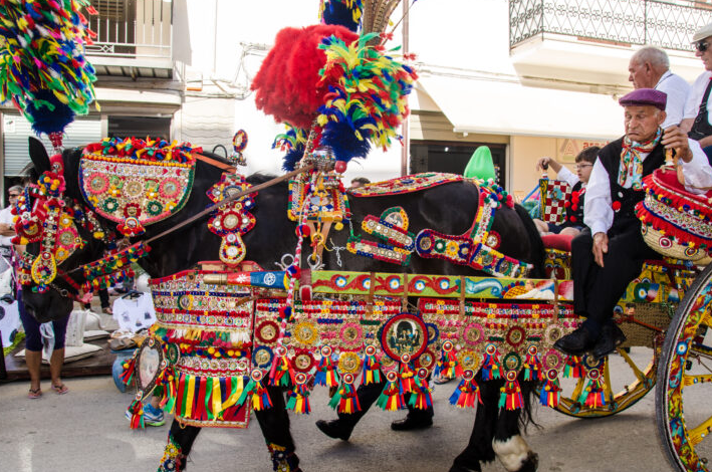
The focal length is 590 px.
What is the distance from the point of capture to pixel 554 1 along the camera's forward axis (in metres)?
11.4

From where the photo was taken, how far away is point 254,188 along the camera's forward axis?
2.82 m

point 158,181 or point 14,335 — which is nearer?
point 158,181

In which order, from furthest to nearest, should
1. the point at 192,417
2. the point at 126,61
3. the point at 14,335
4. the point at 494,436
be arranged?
1. the point at 126,61
2. the point at 14,335
3. the point at 494,436
4. the point at 192,417

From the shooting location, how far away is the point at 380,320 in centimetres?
279

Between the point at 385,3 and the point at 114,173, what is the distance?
1.58 metres

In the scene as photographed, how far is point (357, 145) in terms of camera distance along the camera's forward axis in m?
2.90

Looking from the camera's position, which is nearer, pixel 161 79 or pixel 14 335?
pixel 14 335

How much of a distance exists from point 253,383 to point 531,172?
411 inches

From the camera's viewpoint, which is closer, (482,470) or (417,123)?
(482,470)

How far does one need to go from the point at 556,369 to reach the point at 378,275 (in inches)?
43.8

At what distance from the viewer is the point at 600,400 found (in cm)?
298

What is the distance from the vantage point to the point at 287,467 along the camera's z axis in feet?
9.75

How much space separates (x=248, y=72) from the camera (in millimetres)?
10419

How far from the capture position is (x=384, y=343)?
9.04ft

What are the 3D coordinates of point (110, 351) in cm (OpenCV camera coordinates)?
(-242, 114, 585)

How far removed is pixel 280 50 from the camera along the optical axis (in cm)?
302

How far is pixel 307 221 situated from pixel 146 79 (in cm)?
900

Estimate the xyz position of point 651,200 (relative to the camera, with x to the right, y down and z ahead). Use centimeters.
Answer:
(136, -16, 269)

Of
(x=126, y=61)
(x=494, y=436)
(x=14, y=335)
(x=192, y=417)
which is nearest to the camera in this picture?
(x=192, y=417)

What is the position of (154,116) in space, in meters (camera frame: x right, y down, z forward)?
(-3.65, -2.15, 10.69)

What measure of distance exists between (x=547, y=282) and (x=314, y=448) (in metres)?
1.83

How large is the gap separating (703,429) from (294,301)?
200 cm
